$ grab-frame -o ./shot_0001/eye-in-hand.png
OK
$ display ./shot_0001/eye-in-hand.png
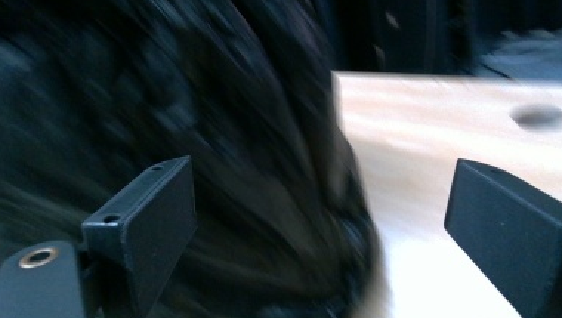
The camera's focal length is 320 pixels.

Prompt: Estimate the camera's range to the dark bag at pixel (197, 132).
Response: Around 16.2 cm.

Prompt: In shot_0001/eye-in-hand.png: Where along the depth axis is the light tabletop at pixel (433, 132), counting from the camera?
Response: Around 42.5 cm.

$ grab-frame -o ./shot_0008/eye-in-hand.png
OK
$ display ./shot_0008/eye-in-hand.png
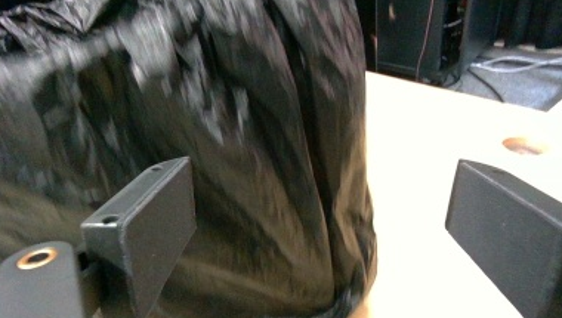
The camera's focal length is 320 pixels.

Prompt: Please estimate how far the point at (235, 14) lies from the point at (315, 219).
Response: About 11.8 cm, straight-line.

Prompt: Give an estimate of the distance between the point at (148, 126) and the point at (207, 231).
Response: ~6.4 cm

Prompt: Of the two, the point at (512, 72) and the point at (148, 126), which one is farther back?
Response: The point at (512, 72) is deeper.

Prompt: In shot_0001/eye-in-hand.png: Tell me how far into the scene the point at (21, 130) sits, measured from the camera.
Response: The depth is 13.9 cm.

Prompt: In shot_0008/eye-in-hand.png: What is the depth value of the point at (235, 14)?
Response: It's roughly 14.6 cm from the lens.

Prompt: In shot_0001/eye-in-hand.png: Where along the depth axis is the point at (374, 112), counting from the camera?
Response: Roughly 52.1 cm.

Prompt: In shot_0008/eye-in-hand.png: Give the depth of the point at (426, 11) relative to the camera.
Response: About 146.3 cm.

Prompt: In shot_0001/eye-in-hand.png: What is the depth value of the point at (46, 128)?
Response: Roughly 14.1 cm from the viewpoint.

